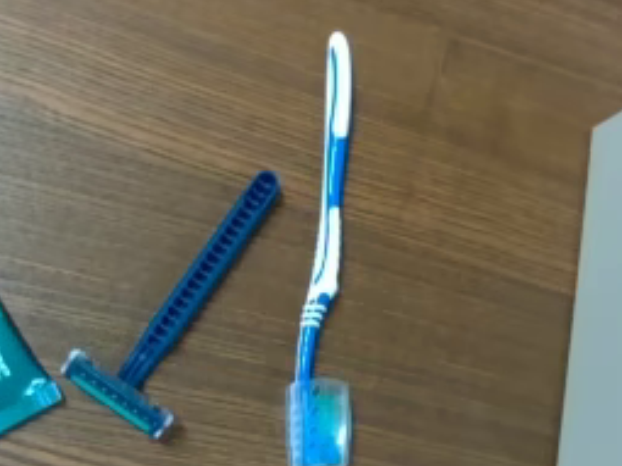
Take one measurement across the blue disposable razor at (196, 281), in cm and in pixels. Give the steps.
Real span ≈ 11.1 cm
Opposite edges: (110, 405), (272, 174)
Span in pixels = sqrt((272 - 110)^2 + (405 - 174)^2) = 282 px
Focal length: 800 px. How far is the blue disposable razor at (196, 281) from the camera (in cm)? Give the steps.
Distance from the camera = focal length * real span / span in pixels = 800 * 11.1 / 282 = 31.5 cm
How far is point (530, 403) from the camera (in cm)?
34.4
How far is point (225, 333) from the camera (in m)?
0.316
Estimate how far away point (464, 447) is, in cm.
33.3
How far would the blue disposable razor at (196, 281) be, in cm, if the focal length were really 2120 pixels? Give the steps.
Distance from the camera = focal length * real span / span in pixels = 2120 * 11.1 / 282 = 83.4 cm
